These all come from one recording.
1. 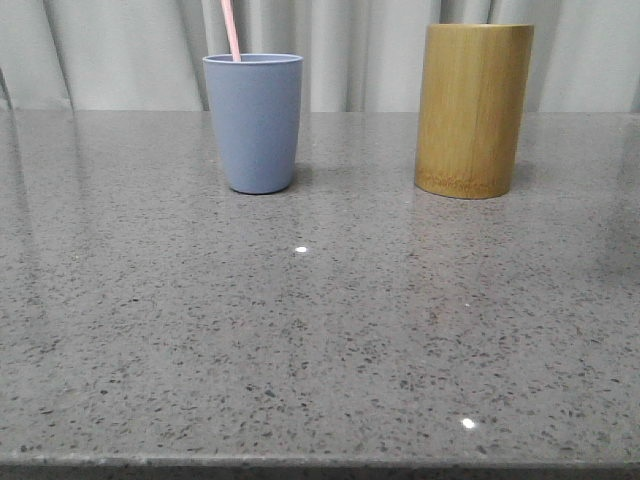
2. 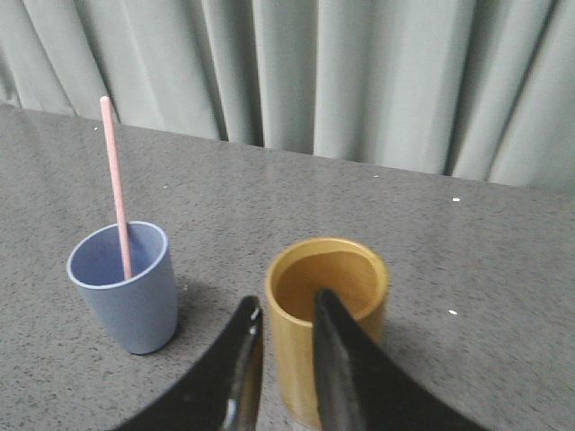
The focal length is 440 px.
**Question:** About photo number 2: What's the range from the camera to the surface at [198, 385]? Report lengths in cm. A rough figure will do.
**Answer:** 7 cm

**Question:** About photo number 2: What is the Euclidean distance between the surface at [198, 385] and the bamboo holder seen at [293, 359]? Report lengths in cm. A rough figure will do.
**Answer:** 23 cm

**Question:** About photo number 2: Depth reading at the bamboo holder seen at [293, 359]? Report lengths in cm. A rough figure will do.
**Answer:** 29 cm

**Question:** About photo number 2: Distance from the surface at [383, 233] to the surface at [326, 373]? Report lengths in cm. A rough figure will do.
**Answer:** 44 cm

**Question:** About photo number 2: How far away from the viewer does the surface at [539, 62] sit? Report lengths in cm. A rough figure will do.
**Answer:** 48 cm

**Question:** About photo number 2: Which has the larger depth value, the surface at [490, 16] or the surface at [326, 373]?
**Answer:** the surface at [490, 16]

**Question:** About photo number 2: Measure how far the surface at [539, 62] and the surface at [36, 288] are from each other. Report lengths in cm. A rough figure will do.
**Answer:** 59 cm

